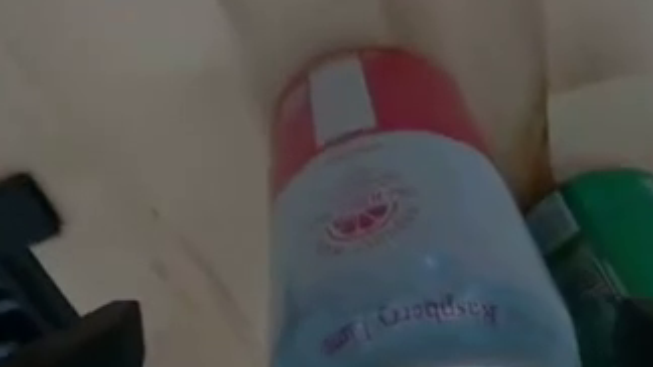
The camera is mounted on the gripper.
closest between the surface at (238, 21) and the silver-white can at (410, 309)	The silver-white can at (410, 309)
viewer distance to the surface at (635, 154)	24 centimeters
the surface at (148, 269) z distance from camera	26 centimeters
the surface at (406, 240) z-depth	13 centimeters
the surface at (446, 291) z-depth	12 centimeters
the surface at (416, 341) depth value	11 centimeters
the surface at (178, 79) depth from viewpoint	21 centimeters
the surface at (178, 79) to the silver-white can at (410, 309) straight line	12 centimeters
